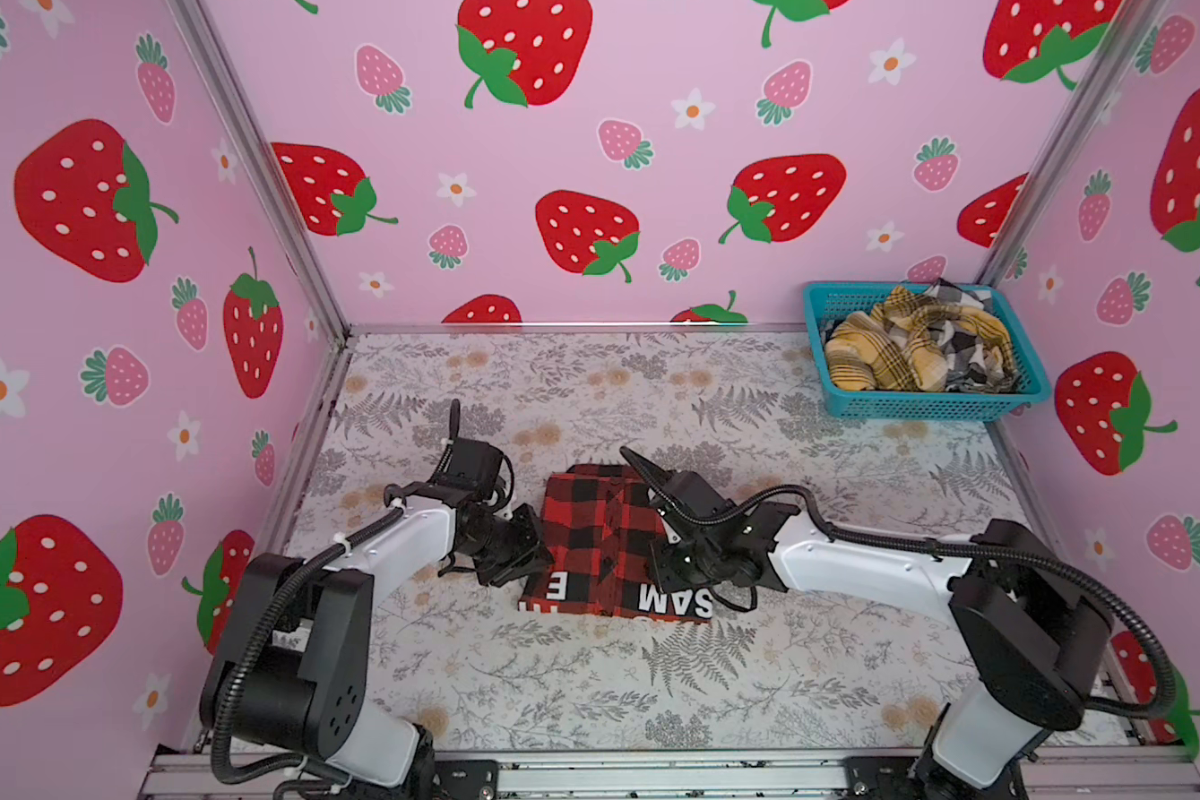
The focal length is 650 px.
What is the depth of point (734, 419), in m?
1.106
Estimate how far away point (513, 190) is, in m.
1.058
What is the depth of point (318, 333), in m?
1.219
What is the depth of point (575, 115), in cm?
96.0
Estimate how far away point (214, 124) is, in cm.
91.0
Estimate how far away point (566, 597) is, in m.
0.866
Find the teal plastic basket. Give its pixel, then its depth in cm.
(885, 352), 105.8 cm
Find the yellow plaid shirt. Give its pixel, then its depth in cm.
(893, 347), 105.9 cm
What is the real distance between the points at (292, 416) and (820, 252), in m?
0.969
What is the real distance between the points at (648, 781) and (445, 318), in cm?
86.0
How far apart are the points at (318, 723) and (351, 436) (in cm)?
70.6
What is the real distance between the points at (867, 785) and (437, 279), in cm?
99.4
